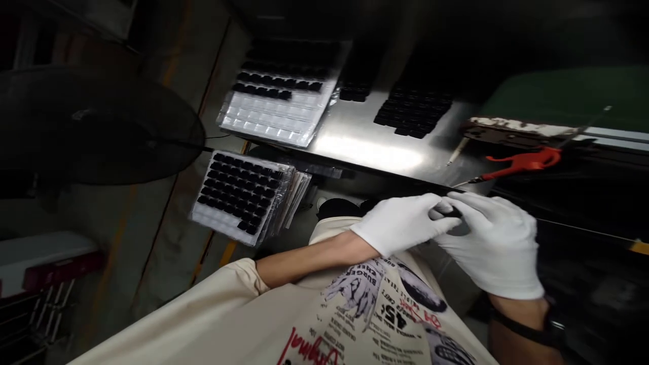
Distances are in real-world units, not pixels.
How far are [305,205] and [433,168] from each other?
0.994m

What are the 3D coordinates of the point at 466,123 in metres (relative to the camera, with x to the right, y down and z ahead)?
(0.388, -0.215, 0.426)

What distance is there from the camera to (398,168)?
598 millimetres

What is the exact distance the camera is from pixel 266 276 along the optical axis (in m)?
0.249

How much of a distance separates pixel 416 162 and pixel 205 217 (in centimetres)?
111.4

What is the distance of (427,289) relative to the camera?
0.229 metres

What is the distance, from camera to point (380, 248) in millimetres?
200

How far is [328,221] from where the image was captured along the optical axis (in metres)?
0.502

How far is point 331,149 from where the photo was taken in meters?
0.638

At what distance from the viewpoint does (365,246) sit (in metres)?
0.203

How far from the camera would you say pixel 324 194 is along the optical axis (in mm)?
1469

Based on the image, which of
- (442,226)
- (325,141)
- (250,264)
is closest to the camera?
(442,226)

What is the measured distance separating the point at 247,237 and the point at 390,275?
79.5 cm

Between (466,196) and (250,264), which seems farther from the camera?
(250,264)

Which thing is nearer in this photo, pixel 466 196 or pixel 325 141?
pixel 466 196

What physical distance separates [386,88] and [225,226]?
3.717 ft

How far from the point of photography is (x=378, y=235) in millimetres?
200

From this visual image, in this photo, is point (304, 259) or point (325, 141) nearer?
point (304, 259)

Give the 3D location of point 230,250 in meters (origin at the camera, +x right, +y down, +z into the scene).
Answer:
(-1.049, 1.004, 1.814)

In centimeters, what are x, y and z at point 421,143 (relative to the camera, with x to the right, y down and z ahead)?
(36.9, -20.0, 58.8)

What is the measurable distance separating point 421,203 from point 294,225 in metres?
1.225

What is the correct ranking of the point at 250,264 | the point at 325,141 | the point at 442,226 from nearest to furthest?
the point at 442,226 < the point at 250,264 < the point at 325,141

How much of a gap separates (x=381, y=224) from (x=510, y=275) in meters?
0.164
